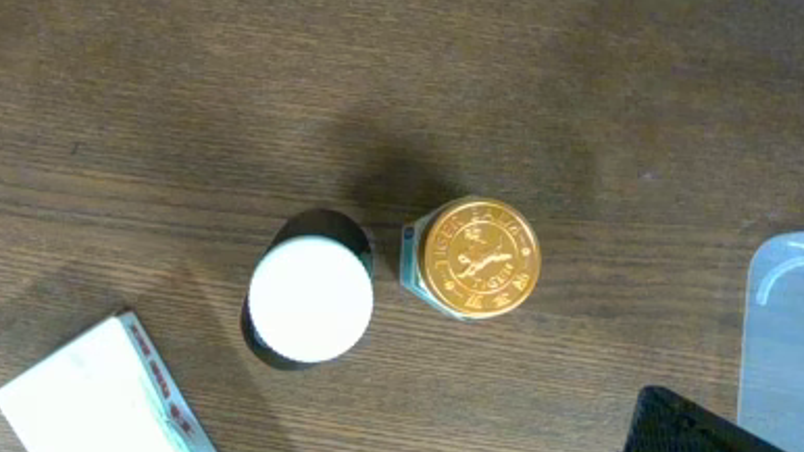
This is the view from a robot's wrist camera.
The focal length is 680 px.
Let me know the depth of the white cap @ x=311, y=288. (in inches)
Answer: 6.4
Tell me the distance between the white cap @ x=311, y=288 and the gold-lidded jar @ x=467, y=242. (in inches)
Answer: 3.1
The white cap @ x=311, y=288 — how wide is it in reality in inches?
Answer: 1.2
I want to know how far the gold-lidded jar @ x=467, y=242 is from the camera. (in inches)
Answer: 8.7
